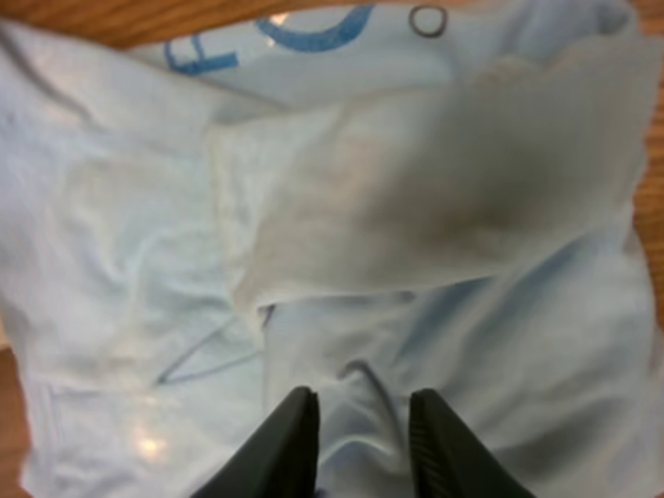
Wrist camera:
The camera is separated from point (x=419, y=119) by 16.8 centimetres.
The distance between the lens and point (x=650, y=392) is 15.3 centimetres.
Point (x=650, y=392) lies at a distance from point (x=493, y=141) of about 10.7 centimetres.
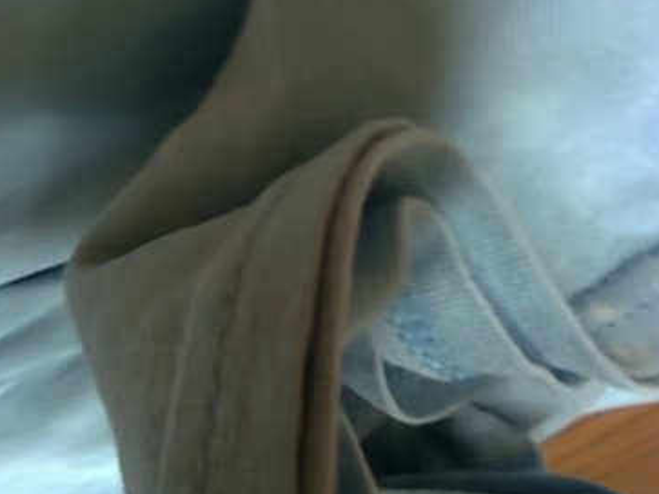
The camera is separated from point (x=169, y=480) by 6.6 centimetres.
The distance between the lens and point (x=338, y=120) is 10.6 centimetres.
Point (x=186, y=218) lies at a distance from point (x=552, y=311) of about 7.5 centimetres.
